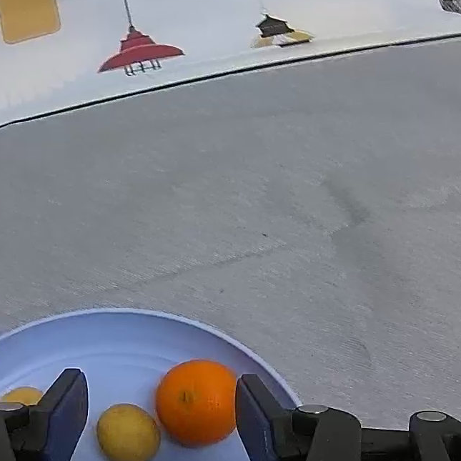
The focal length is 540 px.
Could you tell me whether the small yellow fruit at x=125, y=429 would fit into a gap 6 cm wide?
yes
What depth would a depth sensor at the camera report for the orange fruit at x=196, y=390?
roughly 21.9 cm
